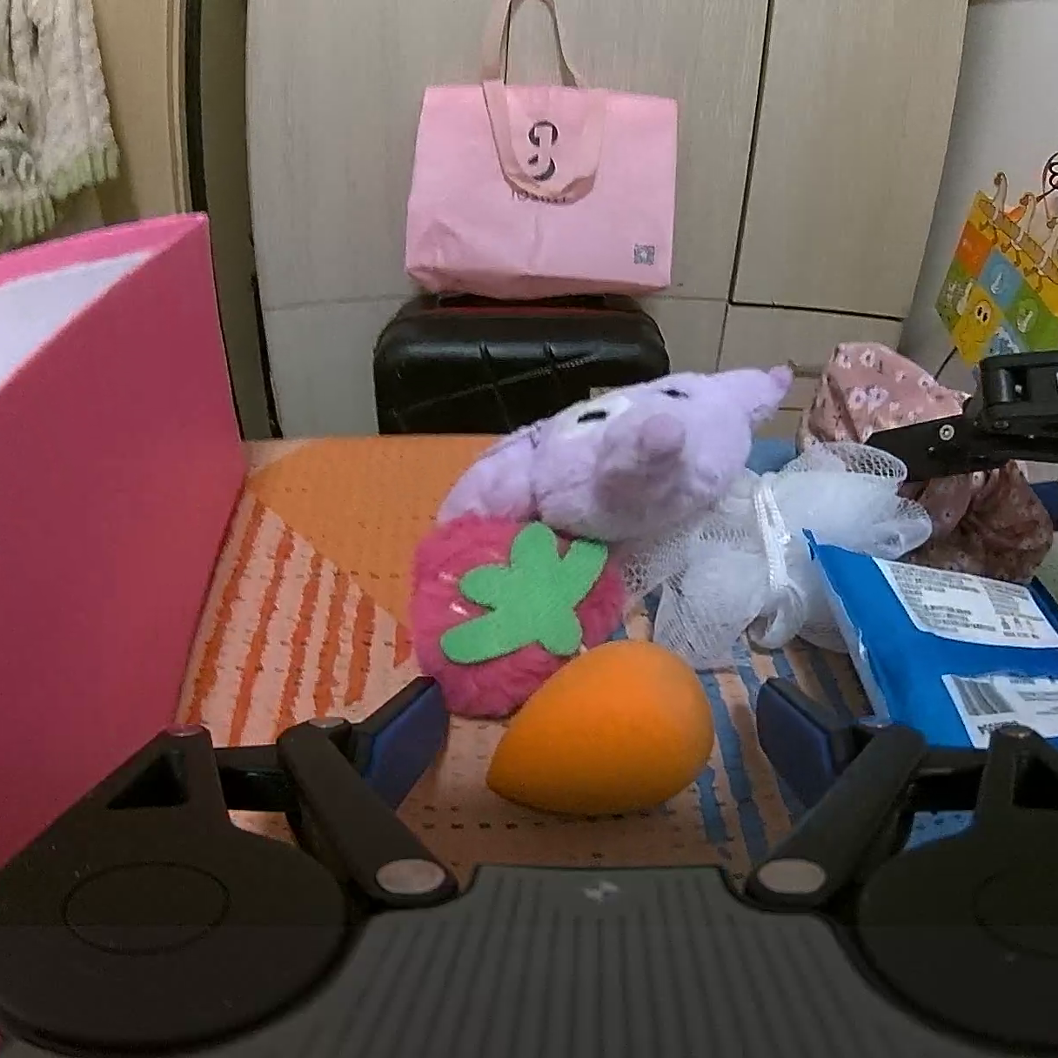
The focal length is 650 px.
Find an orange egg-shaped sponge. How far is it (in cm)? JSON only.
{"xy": [600, 739], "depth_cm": 13.7}
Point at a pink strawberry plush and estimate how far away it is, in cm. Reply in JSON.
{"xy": [503, 609], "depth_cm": 15.8}
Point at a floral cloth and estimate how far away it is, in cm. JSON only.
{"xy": [873, 395], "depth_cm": 19.8}
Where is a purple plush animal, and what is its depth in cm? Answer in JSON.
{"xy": [632, 451], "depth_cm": 15.7}
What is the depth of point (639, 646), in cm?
15.2
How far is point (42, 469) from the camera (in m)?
0.093
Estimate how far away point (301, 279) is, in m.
0.806
